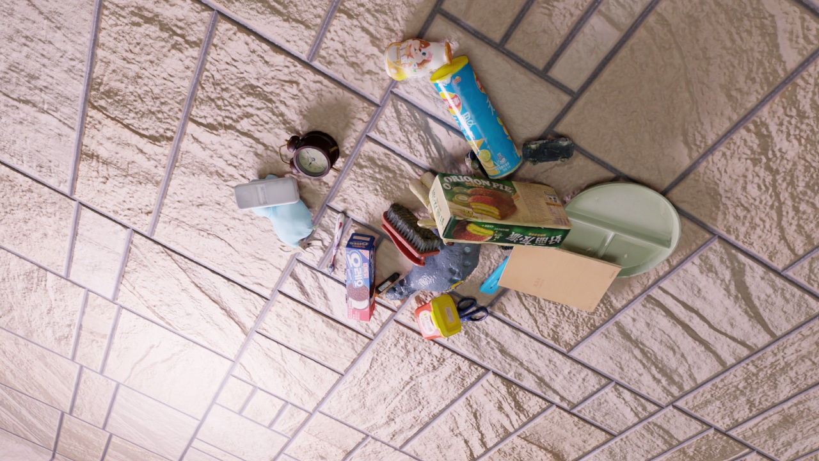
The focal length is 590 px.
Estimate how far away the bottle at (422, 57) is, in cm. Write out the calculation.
Opposite edges: (385, 64), (452, 51)
Real size across the line of sight ≈ 11.3 cm
Apparent size = sqrt((452 - 385)^2 + (64 - 51)^2) = 68 px
Depth = focal length * real size / apparent size = 590 * 11.3 / 68 = 98.0 cm
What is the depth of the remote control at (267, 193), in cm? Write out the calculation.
Opposite edges: (235, 196), (298, 189)
Real size across the line of sight ≈ 13.2 cm
Apparent size = sqrt((298 - 235)^2 + (196 - 189)^2) = 63 px
Depth = focal length * real size / apparent size = 590 * 13.2 / 63 = 123.6 cm
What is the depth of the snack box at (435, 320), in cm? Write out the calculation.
Opposite edges: (418, 326), (457, 311)
Real size across the line of sight ≈ 9.5 cm
Apparent size = sqrt((457 - 418)^2 + (326 - 311)^2) = 42 px
Depth = focal length * real size / apparent size = 590 * 9.5 / 42 = 133.5 cm
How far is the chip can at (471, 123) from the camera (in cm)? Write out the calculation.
Opposite edges: (446, 64), (512, 173)
Real size across the line of sight ≈ 22.0 cm
Apparent size = sqrt((512 - 446)^2 + (173 - 64)^2) = 127 px
Depth = focal length * real size / apparent size = 590 * 22.0 / 127 = 102.2 cm
